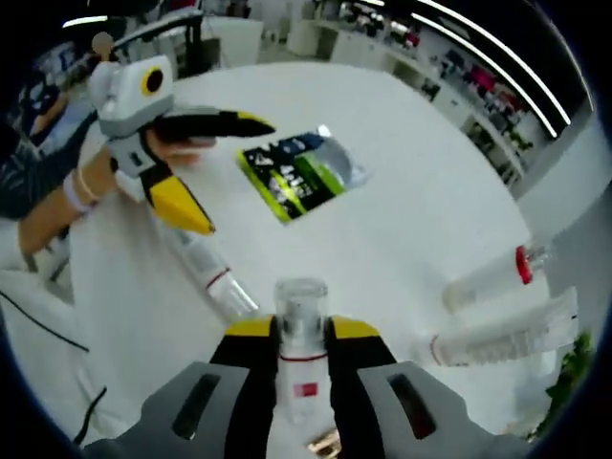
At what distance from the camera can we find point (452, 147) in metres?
0.45

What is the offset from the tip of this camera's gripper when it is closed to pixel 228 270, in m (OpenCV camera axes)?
(-0.073, -0.022, 0.026)

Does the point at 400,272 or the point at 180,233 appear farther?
the point at 400,272

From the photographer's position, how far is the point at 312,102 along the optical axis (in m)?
0.35

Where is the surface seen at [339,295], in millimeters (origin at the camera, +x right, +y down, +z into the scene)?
(36, 68, 194)

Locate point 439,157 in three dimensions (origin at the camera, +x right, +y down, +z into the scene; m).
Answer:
(0.324, -0.170, 0.387)

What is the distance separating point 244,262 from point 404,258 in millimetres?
189

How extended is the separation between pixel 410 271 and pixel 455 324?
0.12m

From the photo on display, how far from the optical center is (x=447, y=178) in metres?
0.35

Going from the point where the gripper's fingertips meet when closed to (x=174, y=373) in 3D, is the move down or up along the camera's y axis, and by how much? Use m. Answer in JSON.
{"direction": "down", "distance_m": 0.079}

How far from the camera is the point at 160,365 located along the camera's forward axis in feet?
0.40

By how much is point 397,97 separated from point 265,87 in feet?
1.47

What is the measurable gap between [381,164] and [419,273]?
0.18 m

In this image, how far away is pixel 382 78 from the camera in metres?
0.61

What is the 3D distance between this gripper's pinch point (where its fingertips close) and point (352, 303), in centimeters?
7.8

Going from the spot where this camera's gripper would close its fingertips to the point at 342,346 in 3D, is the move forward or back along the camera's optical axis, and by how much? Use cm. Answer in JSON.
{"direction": "back", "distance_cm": 5.3}

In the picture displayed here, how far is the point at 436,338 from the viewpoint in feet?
0.50

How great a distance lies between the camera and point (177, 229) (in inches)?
6.12

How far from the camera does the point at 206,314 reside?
158mm

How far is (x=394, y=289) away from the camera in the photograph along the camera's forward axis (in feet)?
0.69

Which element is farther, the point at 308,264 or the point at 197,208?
the point at 308,264

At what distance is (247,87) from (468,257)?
54.0 cm

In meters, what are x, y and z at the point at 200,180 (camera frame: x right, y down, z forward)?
(-0.126, -0.058, 0.219)

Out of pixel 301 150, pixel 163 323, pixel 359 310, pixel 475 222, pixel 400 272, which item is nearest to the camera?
pixel 163 323

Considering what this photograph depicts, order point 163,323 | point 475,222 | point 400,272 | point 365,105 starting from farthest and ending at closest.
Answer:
point 365,105 > point 475,222 > point 400,272 > point 163,323

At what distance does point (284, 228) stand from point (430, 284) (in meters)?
0.20

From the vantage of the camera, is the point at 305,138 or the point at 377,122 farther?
the point at 377,122
